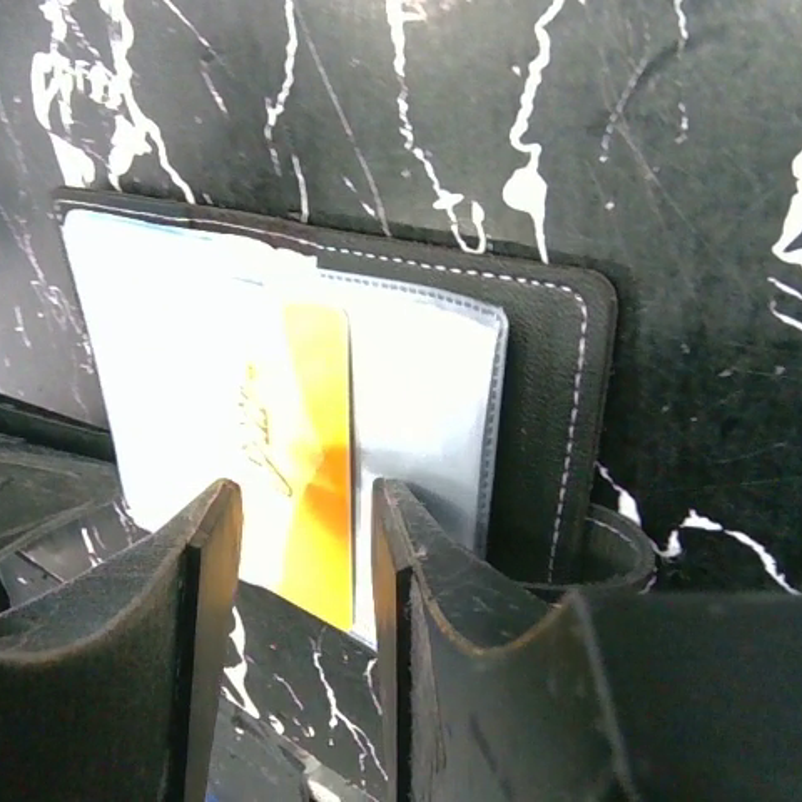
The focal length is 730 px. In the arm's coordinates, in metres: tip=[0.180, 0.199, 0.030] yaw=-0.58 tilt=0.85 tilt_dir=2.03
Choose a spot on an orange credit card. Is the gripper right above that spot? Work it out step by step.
Orange credit card: pixel (296, 483)
Going straight down, the gripper lands at: (340, 472)
Gap right in the image ~ -0.014 m
Gap up in the image ~ -0.009 m
Image right, in the arm's axes = (cos(yaw), sin(yaw)) = (cos(-0.58), sin(-0.58)) = (0.836, -0.548)
Image up, in the arm's axes = (-sin(yaw), cos(yaw)) = (0.548, 0.836)
Move = gap right * image right + gap up * image up = -0.014 * (0.836, -0.548) + (-0.009) * (0.548, 0.836) = (-0.017, 0.000) m
New position = tip + move = (0.180, 0.199) + (-0.017, 0.000) = (0.163, 0.199) m
Distance to move = sqrt((-0.017)**2 + 0.000**2) = 0.017 m
Lined up (within 0.02 m)? 0.017 < 0.02, so yes
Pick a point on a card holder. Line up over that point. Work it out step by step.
Card holder: pixel (558, 299)
Going straight down, the gripper lands at: (340, 472)
Gap right in the image ~ 0.040 m
Gap up in the image ~ 0.047 m
Image right, in the arm's axes = (cos(yaw), sin(yaw)) = (cos(-0.58), sin(-0.58)) = (0.836, -0.548)
Image up, in the arm's axes = (-sin(yaw), cos(yaw)) = (0.548, 0.836)
Move = gap right * image right + gap up * image up = 0.040 * (0.836, -0.548) + 0.047 * (0.548, 0.836) = (0.059, 0.017) m
New position = tip + move = (0.180, 0.199) + (0.059, 0.017) = (0.239, 0.216) m
Distance to move = sqrt(0.059**2 + 0.017**2) = 0.061 m
Lined up already (within 0.02 m)? 0.061 >= 0.02, so no
